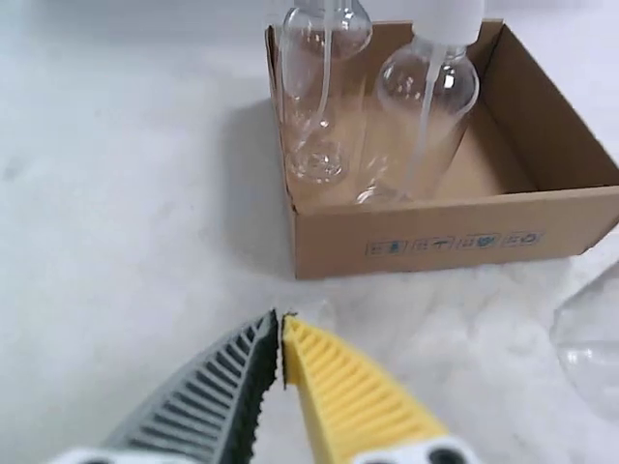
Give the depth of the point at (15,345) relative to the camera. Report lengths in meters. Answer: 0.198 meters
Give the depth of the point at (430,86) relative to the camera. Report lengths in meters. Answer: 0.167 meters
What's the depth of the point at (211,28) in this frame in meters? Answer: 0.370 meters
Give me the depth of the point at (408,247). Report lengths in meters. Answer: 0.207 meters
